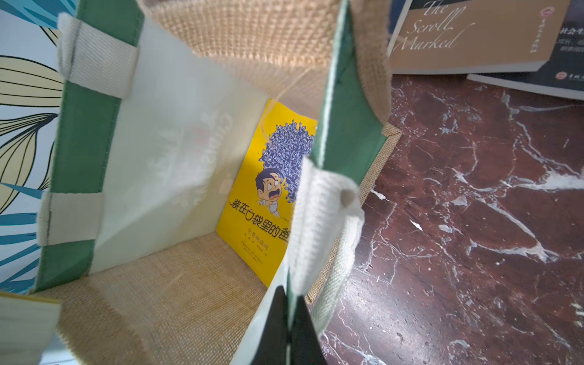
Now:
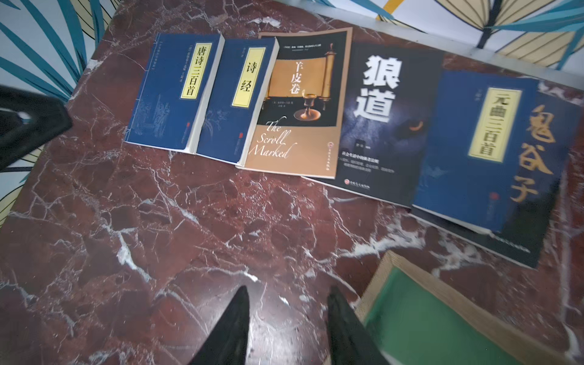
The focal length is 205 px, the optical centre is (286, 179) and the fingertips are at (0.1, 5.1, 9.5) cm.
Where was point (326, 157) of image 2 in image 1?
[534, 33]
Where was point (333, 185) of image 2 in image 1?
[525, 85]
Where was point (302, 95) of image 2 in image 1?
out of view
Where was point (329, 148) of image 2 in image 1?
[543, 18]
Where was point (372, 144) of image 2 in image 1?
out of view
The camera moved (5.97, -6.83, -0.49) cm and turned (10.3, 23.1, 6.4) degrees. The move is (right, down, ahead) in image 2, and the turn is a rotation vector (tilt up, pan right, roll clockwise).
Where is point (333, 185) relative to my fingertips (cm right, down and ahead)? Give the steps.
Match in image 1: (525, 85)
Lens distortion: small, but non-square pixels can throw off triangulation
Depth ~ 28.2 cm
Right of the camera = (x - centre x) * depth / focal length = (333 - 286) * 28.2 / 205 = 6.5 cm
Down from the camera = (y - centre y) * depth / focal length = (185 - 179) * 28.2 / 205 = 0.8 cm
From the fingertips = (right, down, depth) - fingertips = (6.5, 0.8, 28.2) - (0.1, 5.1, 9.5) = (6.4, -4.3, 18.7) cm
Would the fingertips close on that exact spot? no
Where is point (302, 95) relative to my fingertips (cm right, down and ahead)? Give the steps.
Match in image 1: out of view, so can't triangulate
Depth ~ 30.2 cm
Right of the camera ~ 2.3 cm
Down from the camera ~ -11.5 cm
From the fingertips = (right, down, depth) - fingertips = (2.3, -11.5, 30.2) - (0.1, 5.1, 9.5) = (2.2, -16.6, 20.7) cm
Would the fingertips close on that exact spot? no
